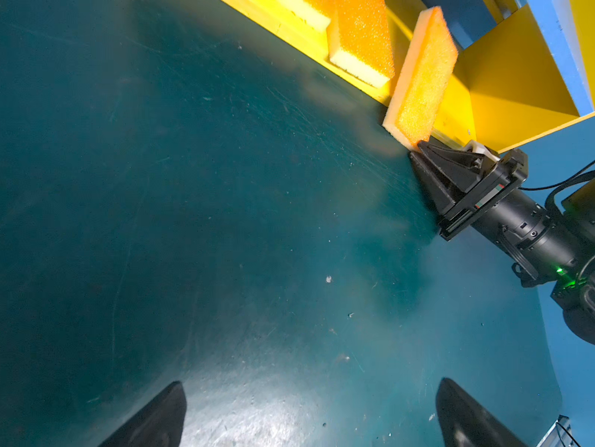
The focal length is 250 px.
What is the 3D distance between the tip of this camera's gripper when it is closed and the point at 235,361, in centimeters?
7.6

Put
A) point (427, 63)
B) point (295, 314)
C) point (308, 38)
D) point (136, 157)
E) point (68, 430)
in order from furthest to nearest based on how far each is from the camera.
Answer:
1. point (427, 63)
2. point (308, 38)
3. point (295, 314)
4. point (136, 157)
5. point (68, 430)

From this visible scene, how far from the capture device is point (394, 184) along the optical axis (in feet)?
0.911

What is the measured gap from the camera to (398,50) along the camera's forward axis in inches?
12.17

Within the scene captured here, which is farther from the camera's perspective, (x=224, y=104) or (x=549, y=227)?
(x=549, y=227)

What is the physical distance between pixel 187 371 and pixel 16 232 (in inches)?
3.79

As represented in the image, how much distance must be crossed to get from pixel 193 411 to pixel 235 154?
14.7cm

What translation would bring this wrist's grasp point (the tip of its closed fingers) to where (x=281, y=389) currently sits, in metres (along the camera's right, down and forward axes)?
(-0.015, 0.046, 0.071)

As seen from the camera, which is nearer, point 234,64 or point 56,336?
point 56,336

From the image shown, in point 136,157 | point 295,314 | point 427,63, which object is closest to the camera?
point 136,157

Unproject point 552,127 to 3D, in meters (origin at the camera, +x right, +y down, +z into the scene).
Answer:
(0.356, -0.125, 0.338)

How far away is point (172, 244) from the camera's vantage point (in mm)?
145

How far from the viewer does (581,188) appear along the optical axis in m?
0.228

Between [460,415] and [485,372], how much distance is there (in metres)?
0.358

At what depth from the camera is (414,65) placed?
278 millimetres

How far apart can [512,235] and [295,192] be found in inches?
9.01

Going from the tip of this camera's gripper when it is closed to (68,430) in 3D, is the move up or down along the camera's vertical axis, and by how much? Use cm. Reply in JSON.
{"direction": "down", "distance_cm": 2.6}

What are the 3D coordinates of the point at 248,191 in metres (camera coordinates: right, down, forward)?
(-0.034, -0.020, 0.178)

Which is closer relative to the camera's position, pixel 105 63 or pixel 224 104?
pixel 105 63

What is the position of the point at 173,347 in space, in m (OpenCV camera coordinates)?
(-0.067, 0.063, 0.134)

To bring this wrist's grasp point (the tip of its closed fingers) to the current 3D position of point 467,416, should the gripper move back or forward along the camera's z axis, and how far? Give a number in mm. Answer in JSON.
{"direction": "back", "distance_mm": 23}

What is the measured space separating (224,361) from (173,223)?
0.081 m

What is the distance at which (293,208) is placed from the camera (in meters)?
0.196

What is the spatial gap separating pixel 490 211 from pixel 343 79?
0.196m

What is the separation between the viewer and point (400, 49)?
31.3 cm

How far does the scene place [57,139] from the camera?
129mm

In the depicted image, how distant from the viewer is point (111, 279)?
127 millimetres
